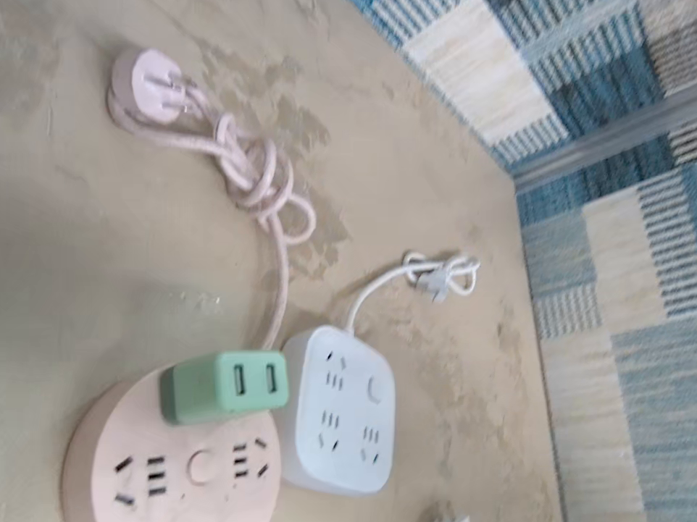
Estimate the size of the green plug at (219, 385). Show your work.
Physical size ≈ 5.9 cm
Edges: (160, 395), (286, 375)
Size in the image = √((286 − 160)² + (395 − 375)²) = 128 px
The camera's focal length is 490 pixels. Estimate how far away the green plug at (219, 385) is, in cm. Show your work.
Distance = focal length × physical size / size in the image = 490 × 5.9 / 128 = 22.6 cm
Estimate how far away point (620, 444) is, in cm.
71.6
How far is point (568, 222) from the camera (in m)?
0.834
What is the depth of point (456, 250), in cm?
59.9
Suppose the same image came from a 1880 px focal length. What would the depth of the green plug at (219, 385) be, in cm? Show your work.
Distance = focal length × physical size / size in the image = 1880 × 5.9 / 128 = 86.7 cm
